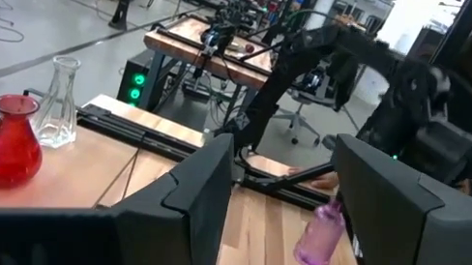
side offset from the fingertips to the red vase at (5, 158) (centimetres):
left: 30.0
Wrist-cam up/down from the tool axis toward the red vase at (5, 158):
down
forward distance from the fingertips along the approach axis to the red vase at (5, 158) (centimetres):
20.8
